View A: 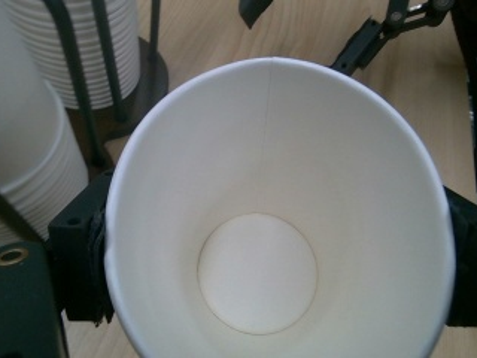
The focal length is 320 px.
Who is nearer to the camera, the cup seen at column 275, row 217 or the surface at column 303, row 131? The surface at column 303, row 131
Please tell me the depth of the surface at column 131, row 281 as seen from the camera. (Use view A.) 0.068 meters
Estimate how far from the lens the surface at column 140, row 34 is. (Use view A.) 0.285 meters
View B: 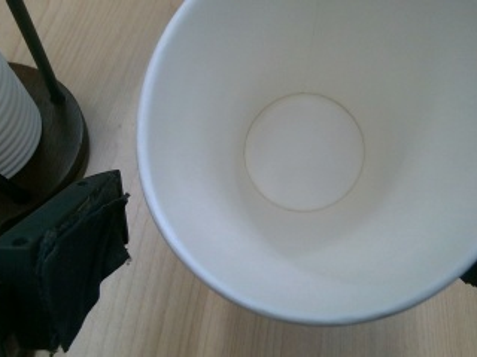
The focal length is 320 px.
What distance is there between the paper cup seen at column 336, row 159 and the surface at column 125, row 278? 0.131 meters
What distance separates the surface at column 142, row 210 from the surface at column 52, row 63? 0.125 meters
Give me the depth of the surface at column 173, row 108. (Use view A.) 0.076 meters
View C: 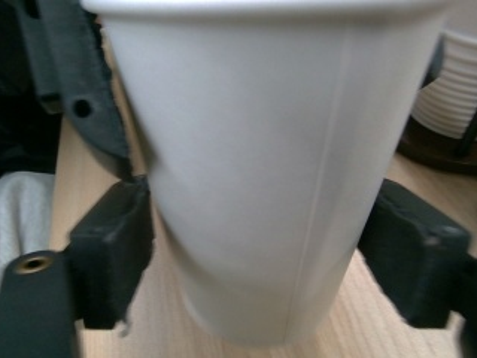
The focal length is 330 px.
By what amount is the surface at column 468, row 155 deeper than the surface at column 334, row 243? 0.121 meters
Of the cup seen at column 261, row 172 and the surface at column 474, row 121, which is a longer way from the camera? The surface at column 474, row 121
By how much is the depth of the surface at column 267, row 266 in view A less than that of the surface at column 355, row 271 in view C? 0.056 meters
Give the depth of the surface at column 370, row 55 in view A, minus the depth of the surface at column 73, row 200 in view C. -0.066 meters
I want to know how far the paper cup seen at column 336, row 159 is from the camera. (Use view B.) 0.102 meters
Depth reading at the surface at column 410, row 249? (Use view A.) 0.076 meters
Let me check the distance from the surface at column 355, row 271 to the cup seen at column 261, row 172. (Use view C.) 0.147 meters
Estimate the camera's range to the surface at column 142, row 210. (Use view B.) 0.191 meters
